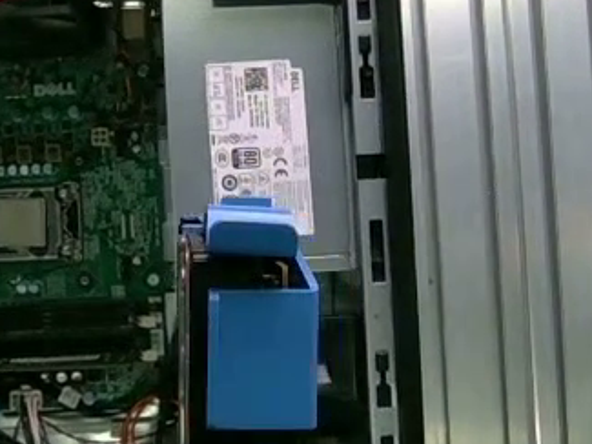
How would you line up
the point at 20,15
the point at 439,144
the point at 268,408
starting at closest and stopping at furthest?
the point at 268,408 < the point at 20,15 < the point at 439,144

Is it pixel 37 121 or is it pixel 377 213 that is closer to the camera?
pixel 377 213

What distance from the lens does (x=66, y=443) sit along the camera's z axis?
1.434 ft

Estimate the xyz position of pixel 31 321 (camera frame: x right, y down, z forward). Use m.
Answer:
(-0.162, 0.061, 0.429)

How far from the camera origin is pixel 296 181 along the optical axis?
12.49 inches

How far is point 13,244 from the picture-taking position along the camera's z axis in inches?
16.78

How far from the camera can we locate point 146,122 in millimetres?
445

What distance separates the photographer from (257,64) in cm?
31.4

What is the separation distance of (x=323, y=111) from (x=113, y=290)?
0.199 m

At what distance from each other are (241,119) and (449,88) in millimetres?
223

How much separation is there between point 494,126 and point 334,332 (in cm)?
23.7

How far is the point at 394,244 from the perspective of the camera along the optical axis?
12.34 inches

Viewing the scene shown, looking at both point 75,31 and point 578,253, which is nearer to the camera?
point 75,31

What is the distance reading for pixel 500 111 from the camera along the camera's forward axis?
1.636ft

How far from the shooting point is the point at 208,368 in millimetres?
129

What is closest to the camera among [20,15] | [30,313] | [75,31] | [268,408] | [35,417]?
[268,408]

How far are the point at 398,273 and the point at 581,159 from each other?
0.252 meters

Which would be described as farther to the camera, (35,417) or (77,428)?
(77,428)

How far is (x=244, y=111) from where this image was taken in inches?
12.33

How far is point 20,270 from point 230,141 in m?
0.198

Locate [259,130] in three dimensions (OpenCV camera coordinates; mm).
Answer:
(-16, -40, 314)

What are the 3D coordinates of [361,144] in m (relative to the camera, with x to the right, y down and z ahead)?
(0.027, -0.033, 0.312)
